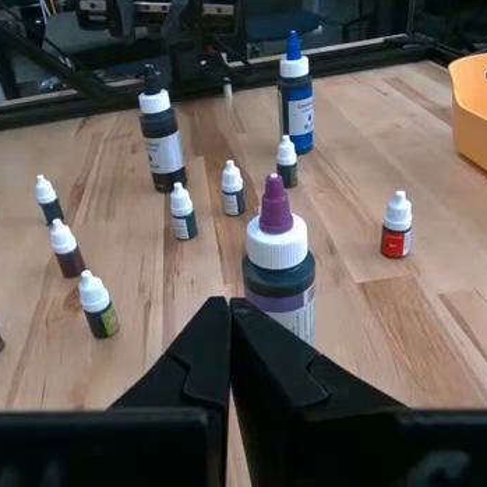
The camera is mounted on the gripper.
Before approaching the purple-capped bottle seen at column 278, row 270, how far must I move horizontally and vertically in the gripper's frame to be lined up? 2.9 centimetres to the right / 2.9 centimetres down
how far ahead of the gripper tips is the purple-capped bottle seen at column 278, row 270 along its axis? 8.7 centimetres
